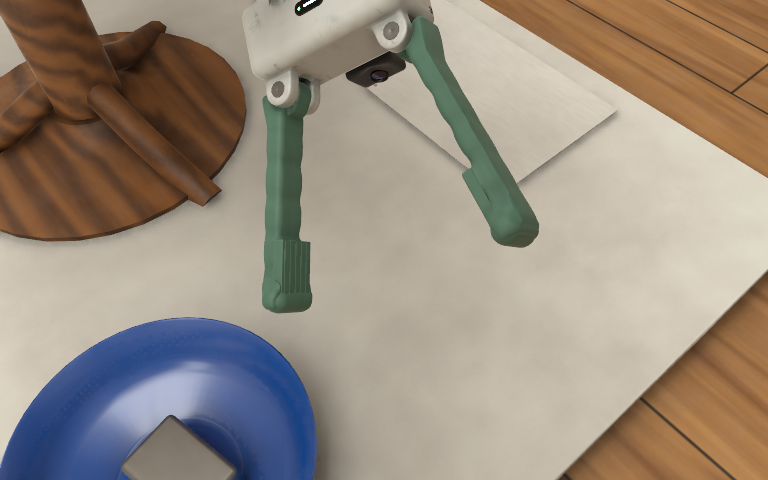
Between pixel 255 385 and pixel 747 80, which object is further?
pixel 747 80

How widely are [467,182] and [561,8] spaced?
3.269 ft

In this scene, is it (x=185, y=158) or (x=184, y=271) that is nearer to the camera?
(x=184, y=271)

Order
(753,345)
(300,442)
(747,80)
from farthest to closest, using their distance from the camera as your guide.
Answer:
(747,80), (753,345), (300,442)

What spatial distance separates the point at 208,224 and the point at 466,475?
0.46m

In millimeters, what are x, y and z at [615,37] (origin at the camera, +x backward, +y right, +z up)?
(-1128, 397, 347)

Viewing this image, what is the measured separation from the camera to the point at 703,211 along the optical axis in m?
0.88

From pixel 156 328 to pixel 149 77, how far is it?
0.49 metres

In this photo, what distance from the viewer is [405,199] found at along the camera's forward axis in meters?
0.90

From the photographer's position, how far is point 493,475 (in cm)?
68.1

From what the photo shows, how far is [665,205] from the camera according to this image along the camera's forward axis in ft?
2.90

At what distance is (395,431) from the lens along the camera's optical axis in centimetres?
71.2

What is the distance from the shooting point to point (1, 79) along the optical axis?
1.06 meters

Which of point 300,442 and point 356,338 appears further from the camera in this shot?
point 356,338

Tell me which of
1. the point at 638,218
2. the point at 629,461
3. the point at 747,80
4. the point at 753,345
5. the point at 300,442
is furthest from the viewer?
the point at 747,80

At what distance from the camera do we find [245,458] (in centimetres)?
69.0

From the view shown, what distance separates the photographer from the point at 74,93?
2.930 ft

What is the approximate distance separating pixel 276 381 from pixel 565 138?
54.3 centimetres

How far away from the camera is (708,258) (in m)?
0.83

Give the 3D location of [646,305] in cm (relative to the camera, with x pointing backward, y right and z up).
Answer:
(-79.4, 31.7, -7.9)

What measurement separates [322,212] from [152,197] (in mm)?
235

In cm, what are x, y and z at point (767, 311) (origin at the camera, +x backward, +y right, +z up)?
(-80.9, 47.1, -8.8)

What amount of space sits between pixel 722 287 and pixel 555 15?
1.948 feet
